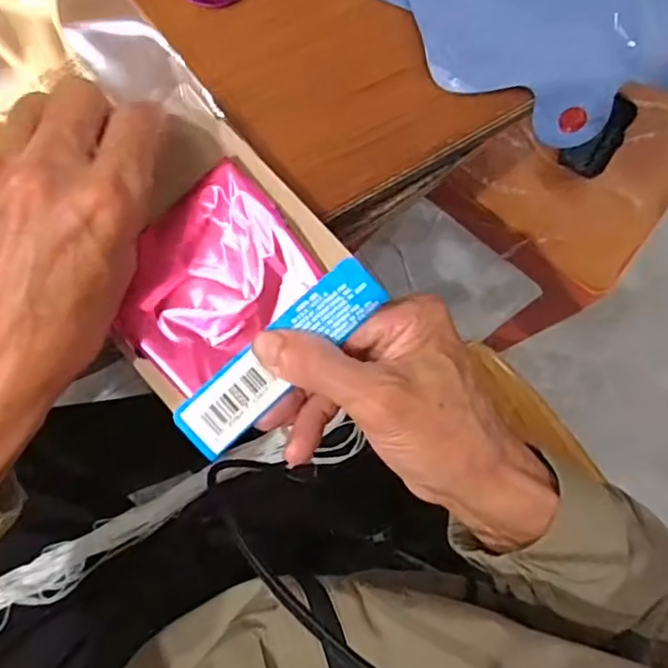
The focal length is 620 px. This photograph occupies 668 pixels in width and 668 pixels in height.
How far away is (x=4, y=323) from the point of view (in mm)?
227

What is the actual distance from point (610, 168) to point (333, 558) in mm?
526

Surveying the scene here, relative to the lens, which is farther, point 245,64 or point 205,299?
point 245,64

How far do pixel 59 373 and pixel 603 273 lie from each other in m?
0.624

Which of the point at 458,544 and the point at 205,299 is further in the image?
the point at 458,544

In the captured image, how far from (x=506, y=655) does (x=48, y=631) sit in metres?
0.390

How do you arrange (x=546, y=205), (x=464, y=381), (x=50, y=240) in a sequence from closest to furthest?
1. (x=50, y=240)
2. (x=464, y=381)
3. (x=546, y=205)

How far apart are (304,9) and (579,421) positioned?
1.084 meters

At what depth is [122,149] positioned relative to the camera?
9.38 inches

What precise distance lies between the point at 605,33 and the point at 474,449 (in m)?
0.243

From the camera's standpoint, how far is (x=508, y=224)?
69.8 centimetres

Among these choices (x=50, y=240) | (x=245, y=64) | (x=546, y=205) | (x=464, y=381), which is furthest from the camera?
(x=546, y=205)

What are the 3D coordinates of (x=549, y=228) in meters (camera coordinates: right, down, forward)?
(0.239, -0.121, 0.700)

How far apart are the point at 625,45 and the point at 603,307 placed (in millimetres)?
945

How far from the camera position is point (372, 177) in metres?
0.325

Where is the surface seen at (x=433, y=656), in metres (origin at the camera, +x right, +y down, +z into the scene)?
(0.040, 0.130, 0.274)

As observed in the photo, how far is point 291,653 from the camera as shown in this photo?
287mm

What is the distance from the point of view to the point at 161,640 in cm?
36.8

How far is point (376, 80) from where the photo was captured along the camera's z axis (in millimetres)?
334

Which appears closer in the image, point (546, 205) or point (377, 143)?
point (377, 143)

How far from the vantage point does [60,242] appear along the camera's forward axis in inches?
8.77

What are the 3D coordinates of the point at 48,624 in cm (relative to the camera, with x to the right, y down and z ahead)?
(-22.6, 22.5, 50.7)

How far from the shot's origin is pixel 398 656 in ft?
0.909
